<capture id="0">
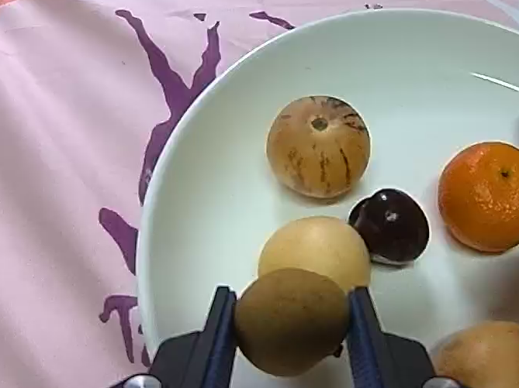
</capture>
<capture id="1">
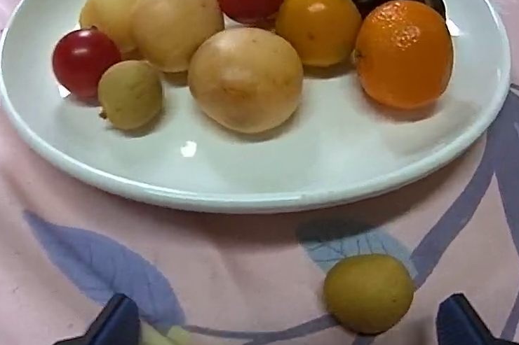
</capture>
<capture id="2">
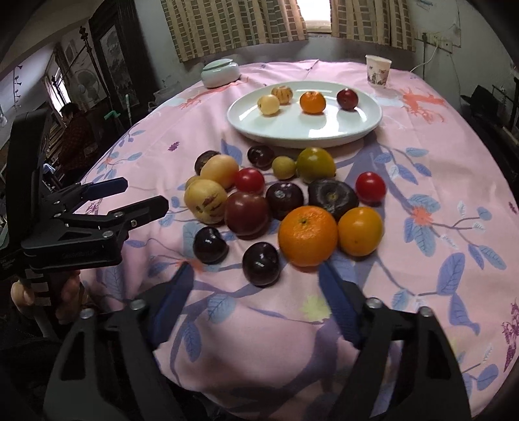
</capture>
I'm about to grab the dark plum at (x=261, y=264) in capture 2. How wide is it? The dark plum at (x=261, y=264) in capture 2: about 0.028m.
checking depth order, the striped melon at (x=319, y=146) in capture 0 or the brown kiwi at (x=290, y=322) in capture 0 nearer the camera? The brown kiwi, by the look of it.
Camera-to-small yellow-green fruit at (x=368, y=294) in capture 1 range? Close to 0.123m.
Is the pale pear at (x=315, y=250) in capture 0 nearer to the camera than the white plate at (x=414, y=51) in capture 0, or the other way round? That would be the pale pear.
